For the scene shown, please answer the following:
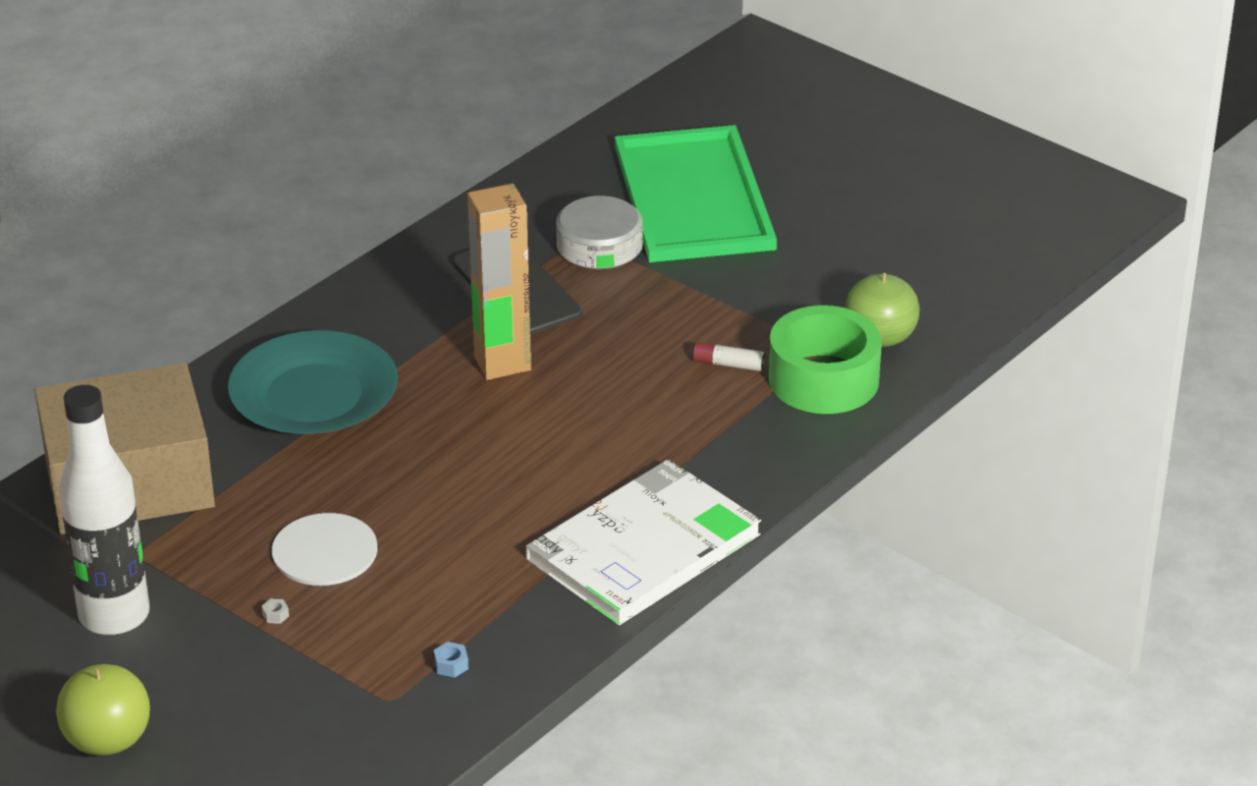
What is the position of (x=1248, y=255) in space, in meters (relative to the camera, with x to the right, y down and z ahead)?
(0.852, -0.188, 4.036)

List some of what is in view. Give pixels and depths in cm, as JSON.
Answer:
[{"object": "book", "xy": [643, 541], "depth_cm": 253.7}, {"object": "nut", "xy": [451, 653], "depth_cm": 244.2}]

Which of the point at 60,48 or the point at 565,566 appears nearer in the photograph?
the point at 565,566

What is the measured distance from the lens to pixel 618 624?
97.56 inches

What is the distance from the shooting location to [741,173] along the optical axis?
3.014 meters

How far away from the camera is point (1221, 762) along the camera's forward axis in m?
3.267

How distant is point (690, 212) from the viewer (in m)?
2.958

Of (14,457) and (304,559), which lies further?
(14,457)

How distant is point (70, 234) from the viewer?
13.393 feet

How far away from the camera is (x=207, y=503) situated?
8.514 ft

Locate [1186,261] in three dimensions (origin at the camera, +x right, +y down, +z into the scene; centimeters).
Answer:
(57.4, -13.5, 302.2)

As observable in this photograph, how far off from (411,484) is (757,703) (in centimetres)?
84.0

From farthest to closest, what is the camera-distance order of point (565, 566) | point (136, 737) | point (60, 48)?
1. point (60, 48)
2. point (565, 566)
3. point (136, 737)

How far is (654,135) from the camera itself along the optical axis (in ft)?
10.015

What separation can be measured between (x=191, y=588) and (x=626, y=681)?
0.948m

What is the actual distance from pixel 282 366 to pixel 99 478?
39.6 cm

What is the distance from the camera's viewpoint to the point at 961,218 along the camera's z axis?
295.4 cm

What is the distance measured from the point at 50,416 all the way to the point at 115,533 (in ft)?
0.694
